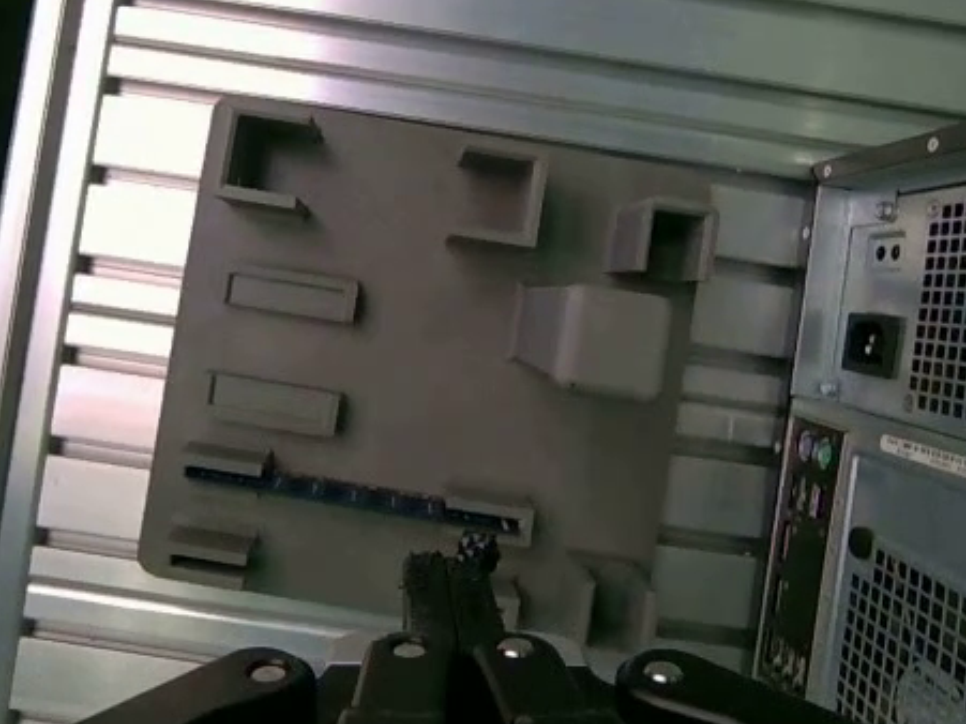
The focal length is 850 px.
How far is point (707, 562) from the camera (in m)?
0.366
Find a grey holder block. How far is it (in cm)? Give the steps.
Location: (592, 337)
Endpoints: (584, 390), (597, 288)
Size in pixels = sqrt((597 - 584)^2 + (390 - 288)^2) = 103 px
Real size ≈ 2.7 cm
Distance from the camera = focal length * real size / size in pixels = 850 * 2.7 / 103 = 22.3 cm
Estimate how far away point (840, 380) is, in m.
0.346
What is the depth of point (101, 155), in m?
0.371
